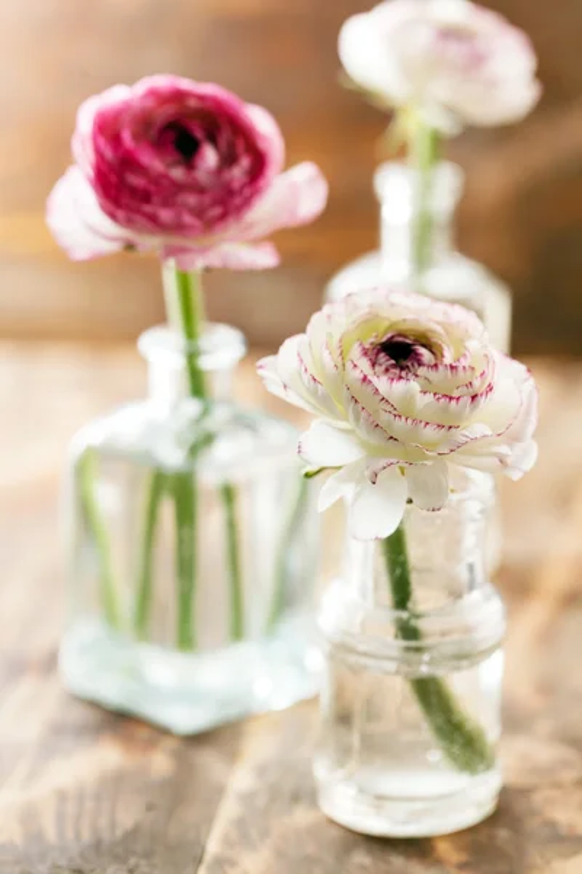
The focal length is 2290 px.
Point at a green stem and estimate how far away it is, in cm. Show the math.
Location: (188, 479)
Endpoints: (185, 648), (188, 273)
Apparent size = sqrt((188 - 185)**2 + (648 - 273)**2) = 375 px
Actual size ~ 9.7 cm
Depth = focal length * actual size / apparent size = 2290 * 9.7 / 375 = 59.2 cm
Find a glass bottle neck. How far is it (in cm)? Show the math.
Location: (428, 551)
Endpoints: (357, 597), (493, 498)
Apparent size = sqrt((493 - 357)**2 + (597 - 498)**2) = 168 px
Actual size ~ 4.0 cm
Depth = focal length * actual size / apparent size = 2290 * 4.0 / 168 = 54.5 cm
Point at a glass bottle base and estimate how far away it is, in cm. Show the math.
Location: (191, 676)
Endpoints: (60, 670), (316, 676)
Apparent size = sqrt((316 - 60)**2 + (676 - 670)**2) = 256 px
Actual size ~ 6.8 cm
Depth = focal length * actual size / apparent size = 2290 * 6.8 / 256 = 60.8 cm
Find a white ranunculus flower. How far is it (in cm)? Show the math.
Location: (402, 402)
Endpoints: (259, 364), (533, 440)
Apparent size = sqrt((533 - 259)**2 + (440 - 364)**2) = 284 px
Actual size ~ 6.2 cm
Depth = focal length * actual size / apparent size = 2290 * 6.2 / 284 = 50.0 cm
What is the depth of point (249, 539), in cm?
60.9
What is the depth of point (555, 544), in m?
0.729
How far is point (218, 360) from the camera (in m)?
0.591
